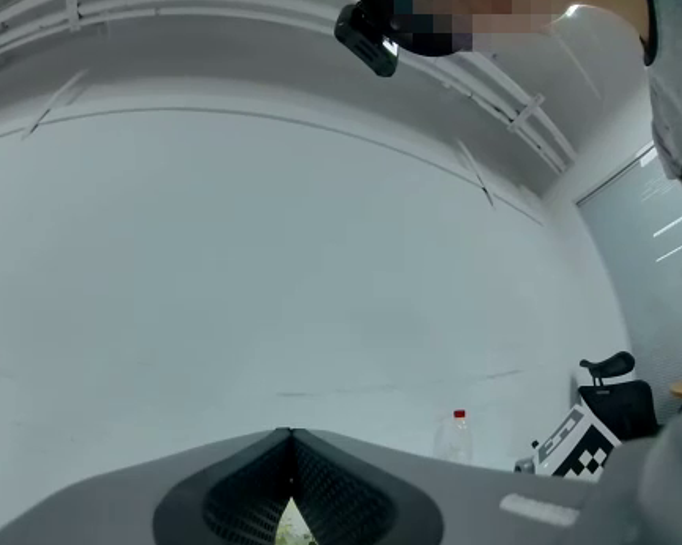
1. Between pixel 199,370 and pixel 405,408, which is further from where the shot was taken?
pixel 405,408
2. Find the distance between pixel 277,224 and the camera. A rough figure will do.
67 centimeters
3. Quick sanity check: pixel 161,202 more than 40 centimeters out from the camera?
yep
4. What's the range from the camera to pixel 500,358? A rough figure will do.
83 centimeters
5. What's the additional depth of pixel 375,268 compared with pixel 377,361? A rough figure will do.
14 centimeters
